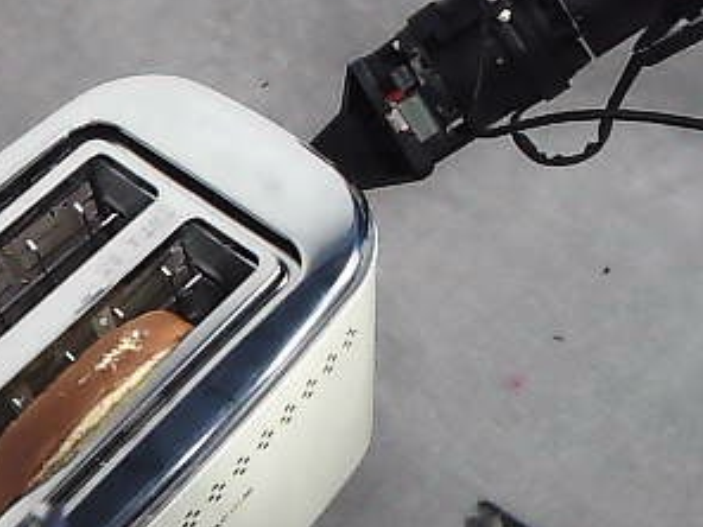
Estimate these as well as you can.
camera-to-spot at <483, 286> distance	605 millimeters
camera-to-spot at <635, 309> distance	596 millimeters
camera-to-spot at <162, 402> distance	360 millimeters
